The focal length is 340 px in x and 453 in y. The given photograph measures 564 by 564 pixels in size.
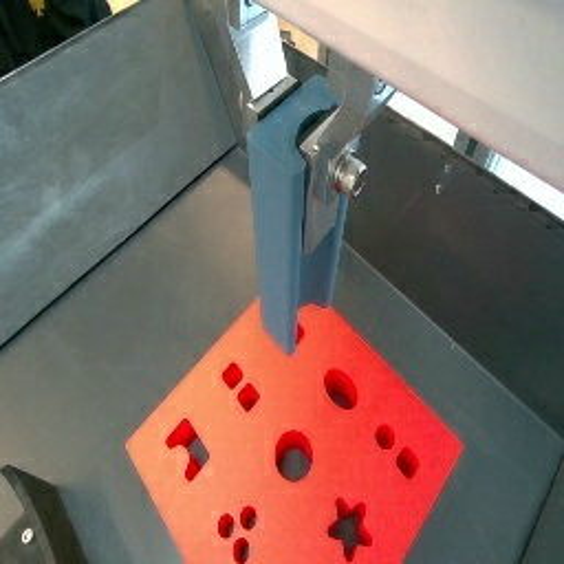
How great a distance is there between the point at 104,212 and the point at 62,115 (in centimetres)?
11.0

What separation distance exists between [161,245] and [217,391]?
0.222 metres

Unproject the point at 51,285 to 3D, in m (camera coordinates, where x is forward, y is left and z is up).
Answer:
(0.463, 0.304, -0.004)

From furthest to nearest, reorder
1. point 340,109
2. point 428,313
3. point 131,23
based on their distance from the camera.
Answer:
1. point 131,23
2. point 428,313
3. point 340,109

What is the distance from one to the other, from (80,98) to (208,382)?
35.9cm

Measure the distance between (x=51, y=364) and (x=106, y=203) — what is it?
18.0 cm

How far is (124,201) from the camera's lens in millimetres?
505

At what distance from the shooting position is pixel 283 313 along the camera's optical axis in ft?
0.537

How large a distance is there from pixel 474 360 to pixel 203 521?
0.328m

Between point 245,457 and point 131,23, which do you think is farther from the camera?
point 131,23

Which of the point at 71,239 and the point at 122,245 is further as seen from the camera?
the point at 122,245

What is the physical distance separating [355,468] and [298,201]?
10.02 inches

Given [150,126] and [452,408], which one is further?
[150,126]

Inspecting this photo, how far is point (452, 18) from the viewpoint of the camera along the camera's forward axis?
0.061 m

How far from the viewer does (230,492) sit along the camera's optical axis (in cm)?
31.0

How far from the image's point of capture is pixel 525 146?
0.061 m

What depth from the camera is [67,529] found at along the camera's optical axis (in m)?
0.336

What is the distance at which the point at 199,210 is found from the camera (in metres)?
0.528

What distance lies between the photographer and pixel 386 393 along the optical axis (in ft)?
1.120

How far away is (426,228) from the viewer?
38.4cm

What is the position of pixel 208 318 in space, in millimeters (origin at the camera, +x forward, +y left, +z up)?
(446, 87, -36)

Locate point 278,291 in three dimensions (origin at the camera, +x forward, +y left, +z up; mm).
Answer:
(157, -1, -3)

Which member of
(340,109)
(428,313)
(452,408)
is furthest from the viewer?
(428,313)
